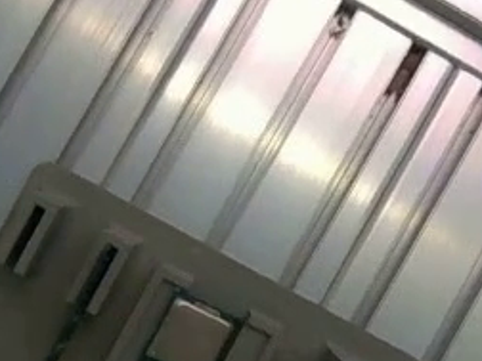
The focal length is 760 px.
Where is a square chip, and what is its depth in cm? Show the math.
Pixel: (182, 339)
Opposite edges: (161, 325), (221, 355)
Apparent span = sqrt((221 - 161)^2 + (355 - 325)^2) = 67 px
Real span: about 3.1 cm
Depth = focal length * real span / apparent span = 760 * 3.1 / 67 = 35.2 cm
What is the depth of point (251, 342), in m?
0.348
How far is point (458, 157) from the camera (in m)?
0.370
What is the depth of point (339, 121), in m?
0.367
